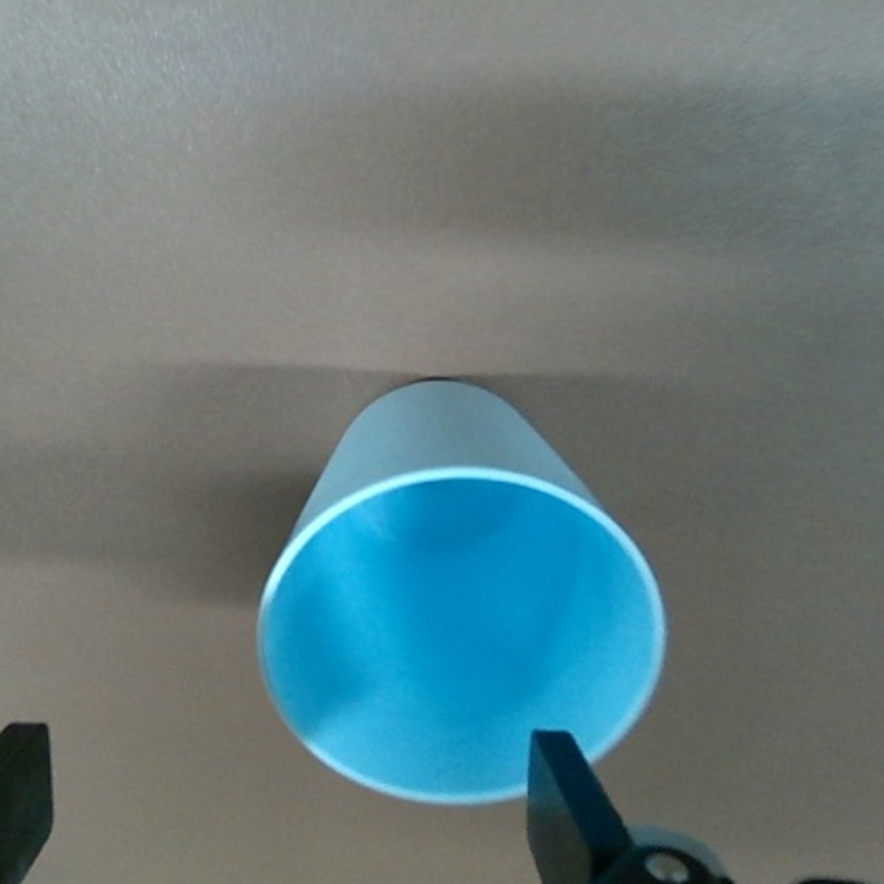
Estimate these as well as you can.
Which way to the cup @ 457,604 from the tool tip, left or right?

Hmm, right.

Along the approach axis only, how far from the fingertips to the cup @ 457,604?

It's 5.9 centimetres.

